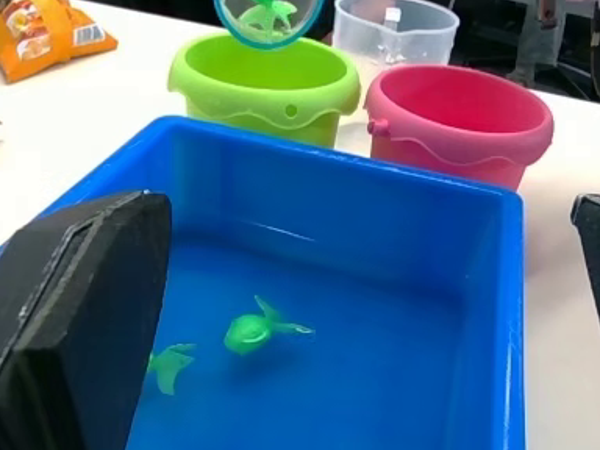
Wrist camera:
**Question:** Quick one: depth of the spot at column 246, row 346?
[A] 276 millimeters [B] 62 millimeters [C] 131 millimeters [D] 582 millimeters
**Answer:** [A]

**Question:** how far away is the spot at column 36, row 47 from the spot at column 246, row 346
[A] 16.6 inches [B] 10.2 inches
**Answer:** [A]

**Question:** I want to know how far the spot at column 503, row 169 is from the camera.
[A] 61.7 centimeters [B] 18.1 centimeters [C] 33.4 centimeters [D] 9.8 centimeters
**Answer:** [C]

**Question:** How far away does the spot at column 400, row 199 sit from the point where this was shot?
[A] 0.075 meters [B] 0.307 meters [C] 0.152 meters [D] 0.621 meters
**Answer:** [B]

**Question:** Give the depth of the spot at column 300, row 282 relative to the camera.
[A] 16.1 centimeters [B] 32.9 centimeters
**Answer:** [B]

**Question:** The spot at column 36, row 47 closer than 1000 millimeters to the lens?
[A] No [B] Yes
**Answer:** [B]

